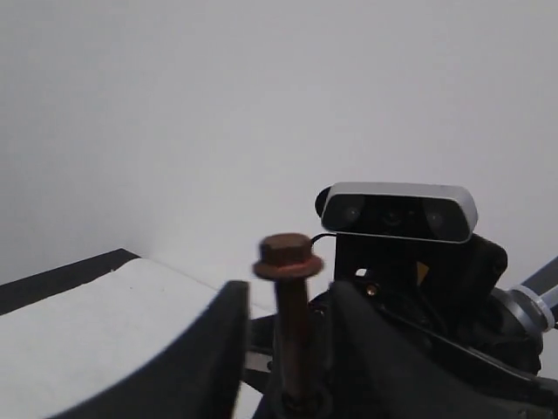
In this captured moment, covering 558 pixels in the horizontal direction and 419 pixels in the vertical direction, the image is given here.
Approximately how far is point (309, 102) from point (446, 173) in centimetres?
22.7

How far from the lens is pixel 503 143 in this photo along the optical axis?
1.913 feet

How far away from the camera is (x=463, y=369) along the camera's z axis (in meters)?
0.181

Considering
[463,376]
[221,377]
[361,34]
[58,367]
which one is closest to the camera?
[221,377]

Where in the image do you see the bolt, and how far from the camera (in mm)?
(289,305), 105 mm

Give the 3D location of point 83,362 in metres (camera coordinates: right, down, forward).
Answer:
(-0.236, 0.207, 0.523)

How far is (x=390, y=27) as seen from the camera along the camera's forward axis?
1.958ft

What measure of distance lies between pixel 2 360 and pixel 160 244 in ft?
1.208

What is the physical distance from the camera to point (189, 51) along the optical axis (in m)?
0.714

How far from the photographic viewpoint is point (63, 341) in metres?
0.548

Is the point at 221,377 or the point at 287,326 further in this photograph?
the point at 287,326

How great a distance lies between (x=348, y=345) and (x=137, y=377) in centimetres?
4.4

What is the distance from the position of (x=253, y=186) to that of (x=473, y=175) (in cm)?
34.1

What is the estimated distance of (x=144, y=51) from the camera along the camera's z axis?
29.29 inches

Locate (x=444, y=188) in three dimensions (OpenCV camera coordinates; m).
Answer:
(0.081, -0.001, 0.214)

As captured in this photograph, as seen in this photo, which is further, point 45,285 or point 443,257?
point 45,285

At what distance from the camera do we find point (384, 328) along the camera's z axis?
0.090 meters

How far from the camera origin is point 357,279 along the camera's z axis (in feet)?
0.688
